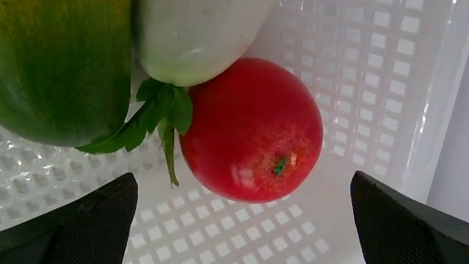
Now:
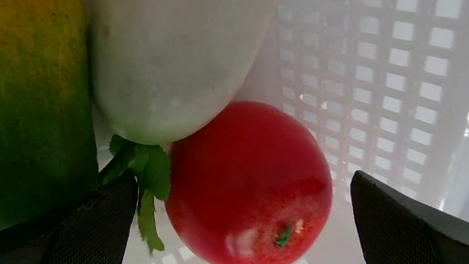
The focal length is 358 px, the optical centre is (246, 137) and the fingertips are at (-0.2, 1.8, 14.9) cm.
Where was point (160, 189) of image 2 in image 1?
[182, 122]
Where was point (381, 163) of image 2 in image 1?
[363, 130]
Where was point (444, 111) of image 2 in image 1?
[411, 85]
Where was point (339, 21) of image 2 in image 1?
[333, 11]
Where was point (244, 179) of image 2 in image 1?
[250, 113]
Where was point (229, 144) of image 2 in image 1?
[239, 87]
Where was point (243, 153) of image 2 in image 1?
[249, 94]
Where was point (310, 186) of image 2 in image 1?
[304, 123]
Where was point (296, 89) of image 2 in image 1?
[295, 68]
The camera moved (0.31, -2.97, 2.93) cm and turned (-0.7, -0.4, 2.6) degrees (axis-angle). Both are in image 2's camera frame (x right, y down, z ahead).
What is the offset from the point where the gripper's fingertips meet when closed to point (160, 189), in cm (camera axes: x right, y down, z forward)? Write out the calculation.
In image 1: (182, 122)
Lens distortion: small
Corrected for the turn = (182, 122) rotated by (0.7, 0.4, -2.6) degrees = (184, 120)
Parallax in y = 120 - 189 = -69 px
Pixels from centre = 120 - 137 = -17 px
Depth = (focal length * move down - pixels from centre * move ahead) / parallax = (358 * (-2.97) - (-17) * 2.93) / (-69) = (-1063.26 - (-49.81)) / (-69) = -1013.45 / (-69) = 14.7 cm
Right of the camera = (x - centre x) * depth / focal length = (160 - 246) * 14.7 / 358 = -3.5 cm
Down from the camera = (y - centre y) * depth / focal length = (189 - 137) * 14.7 / 358 = 2.1 cm
Offset = (right, down, depth) - fingertips = (-3.5, 2.1, 14.7) - (-0.2, 1.8, 14.9) = (-3.3, 0.3, -0.2) cm
Between the fingers? maybe
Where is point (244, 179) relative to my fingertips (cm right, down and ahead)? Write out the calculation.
In image 1: (250, 113)
Lens distortion: small
Corrected for the turn = (250, 113) rotated by (0.7, 0.4, -2.6) degrees = (251, 108)
Parallax in y = 108 - 179 = -71 px
Pixels from centre = 108 - 137 = -29 px
Depth = (focal length * move down - pixels from centre * move ahead) / parallax = (358 * (-2.97) - (-29) * 2.93) / (-71) = (-1063.26 - (-84.97)) / (-71) = -978.29 / (-71) = 13.8 cm
Right of the camera = (x - centre x) * depth / focal length = (244 - 246) * 13.8 / 358 = -0.1 cm
Down from the camera = (y - centre y) * depth / focal length = (179 - 137) * 13.8 / 358 = 1.6 cm
Offset = (right, down, depth) - fingertips = (-0.1, 1.6, 13.8) - (-0.2, 1.8, 14.9) = (0.1, -0.2, -1.1) cm
Between the fingers? maybe
